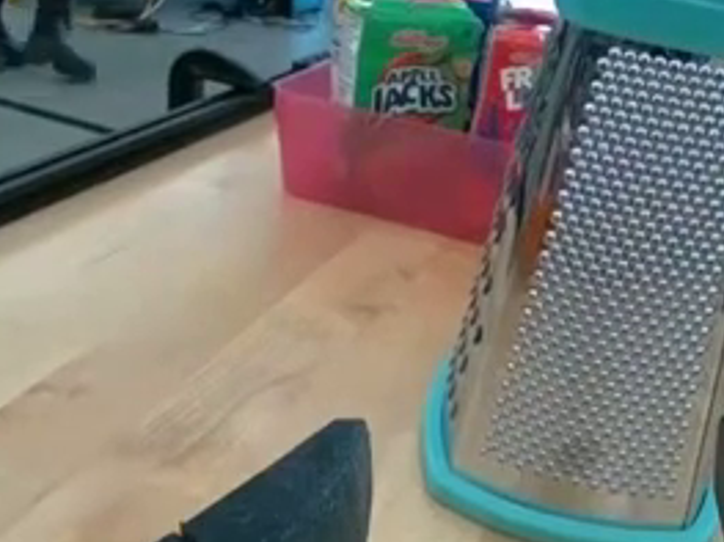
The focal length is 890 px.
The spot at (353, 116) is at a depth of 542mm.
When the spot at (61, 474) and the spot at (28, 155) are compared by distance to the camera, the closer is the spot at (61, 474).
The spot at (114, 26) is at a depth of 4179mm.
